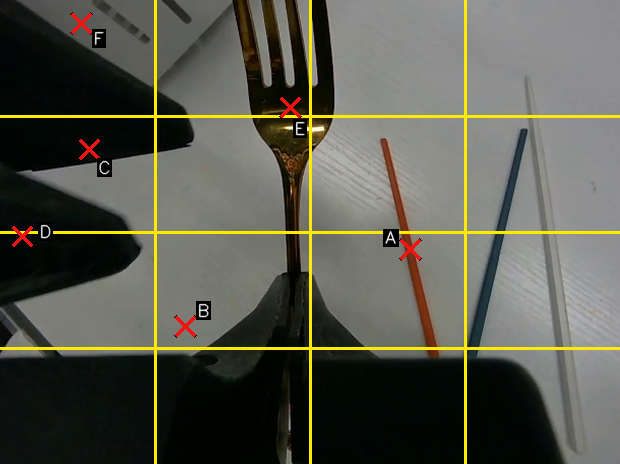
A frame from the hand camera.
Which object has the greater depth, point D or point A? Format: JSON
{"value": "point A"}
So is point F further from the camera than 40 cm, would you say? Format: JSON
{"value": false}
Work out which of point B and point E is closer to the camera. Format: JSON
{"value": "point E"}
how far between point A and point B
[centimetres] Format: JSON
{"value_cm": 18.1}
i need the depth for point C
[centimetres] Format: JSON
{"value_cm": 13.5}
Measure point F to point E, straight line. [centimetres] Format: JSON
{"value_cm": 20.5}
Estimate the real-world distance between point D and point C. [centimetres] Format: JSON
{"value_cm": 6.8}
